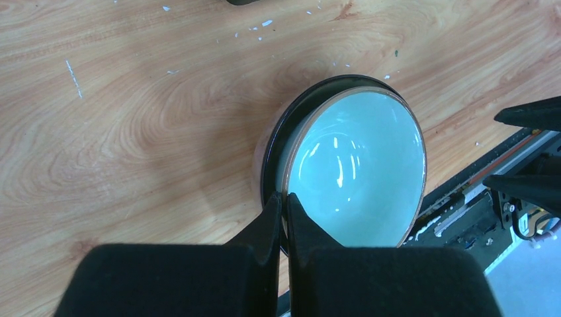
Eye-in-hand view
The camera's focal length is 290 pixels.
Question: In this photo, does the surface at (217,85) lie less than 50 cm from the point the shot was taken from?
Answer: Yep.

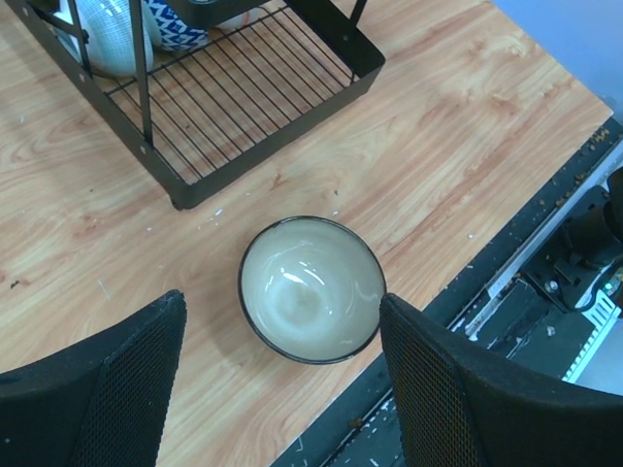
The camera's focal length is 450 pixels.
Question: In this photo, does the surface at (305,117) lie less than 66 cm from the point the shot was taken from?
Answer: Yep.

